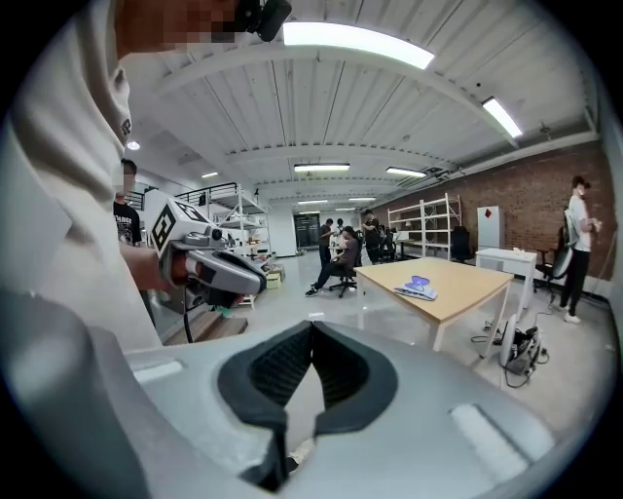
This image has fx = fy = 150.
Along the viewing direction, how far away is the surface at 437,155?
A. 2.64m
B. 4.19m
A
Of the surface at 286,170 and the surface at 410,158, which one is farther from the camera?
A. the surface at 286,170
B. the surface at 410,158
A
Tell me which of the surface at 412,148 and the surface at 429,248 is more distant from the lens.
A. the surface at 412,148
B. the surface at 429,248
B
